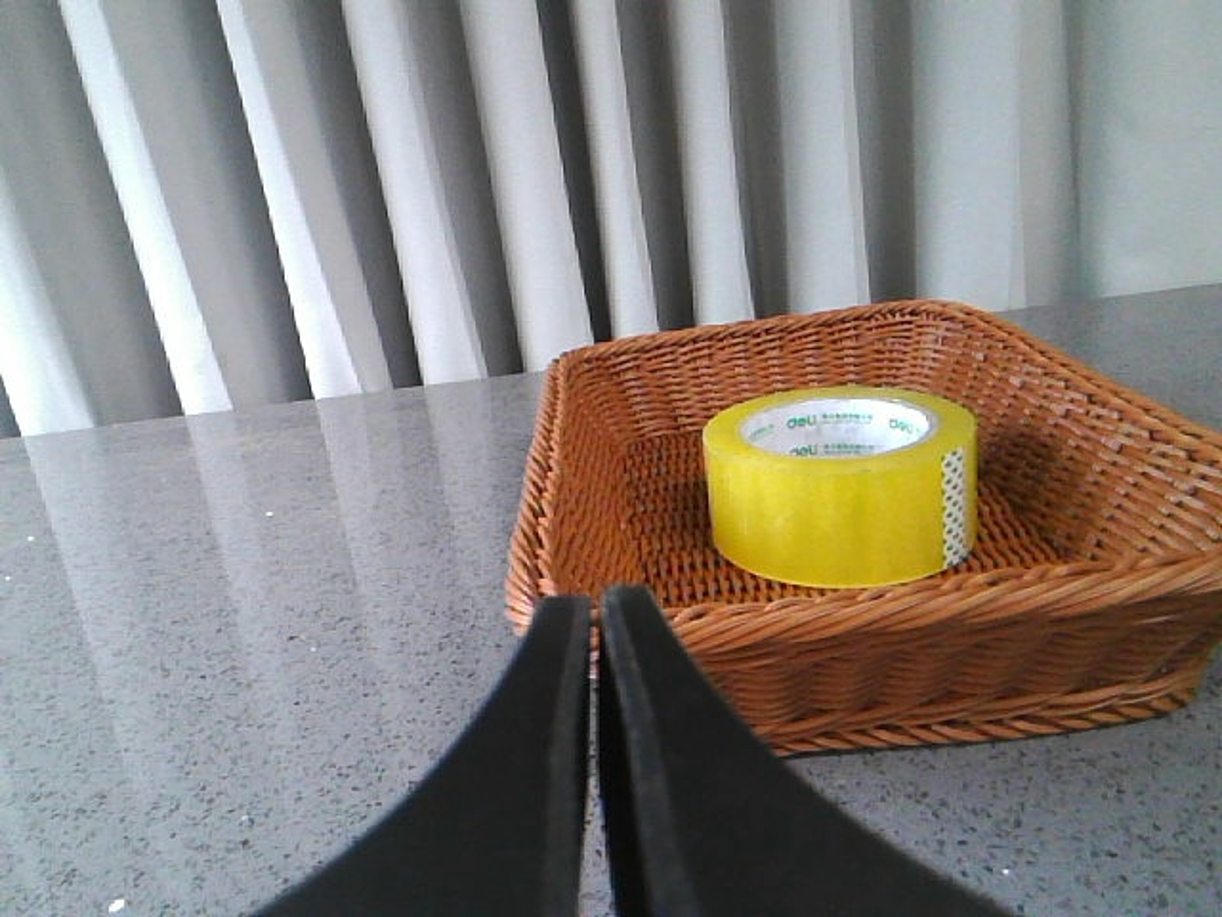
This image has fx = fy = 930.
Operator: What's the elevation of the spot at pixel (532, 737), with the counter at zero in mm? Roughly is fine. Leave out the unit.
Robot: 158
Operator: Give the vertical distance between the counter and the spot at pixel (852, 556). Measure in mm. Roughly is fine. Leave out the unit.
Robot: 30
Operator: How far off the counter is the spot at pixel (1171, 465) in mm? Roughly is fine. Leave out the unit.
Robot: 57
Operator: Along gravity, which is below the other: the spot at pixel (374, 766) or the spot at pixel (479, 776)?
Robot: spot at pixel (374, 766)
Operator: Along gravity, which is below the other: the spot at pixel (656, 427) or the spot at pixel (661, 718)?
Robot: spot at pixel (656, 427)
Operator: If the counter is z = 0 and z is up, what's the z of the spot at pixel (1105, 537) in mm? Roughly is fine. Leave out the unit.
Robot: 23
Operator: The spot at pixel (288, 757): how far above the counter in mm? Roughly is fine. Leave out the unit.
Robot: 0
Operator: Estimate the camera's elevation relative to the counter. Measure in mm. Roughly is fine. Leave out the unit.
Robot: 208
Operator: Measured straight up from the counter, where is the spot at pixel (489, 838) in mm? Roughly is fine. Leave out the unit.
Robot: 160
